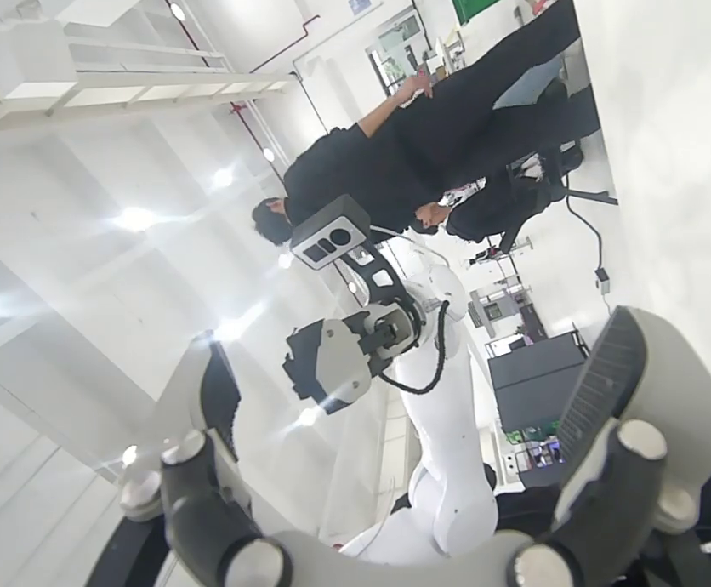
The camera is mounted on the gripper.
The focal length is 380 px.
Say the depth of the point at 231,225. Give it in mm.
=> Approximately 5757 millimetres
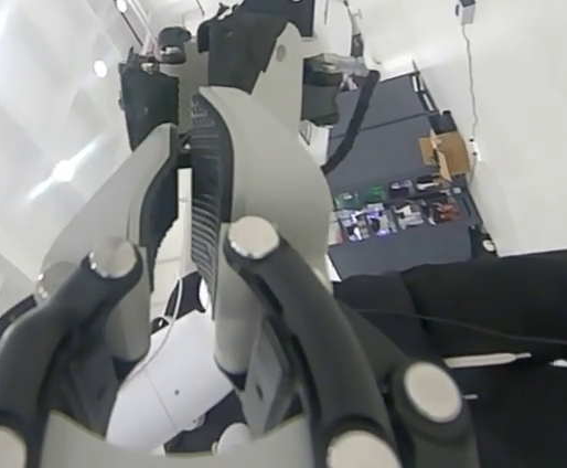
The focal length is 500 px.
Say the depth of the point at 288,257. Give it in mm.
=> Approximately 90 millimetres
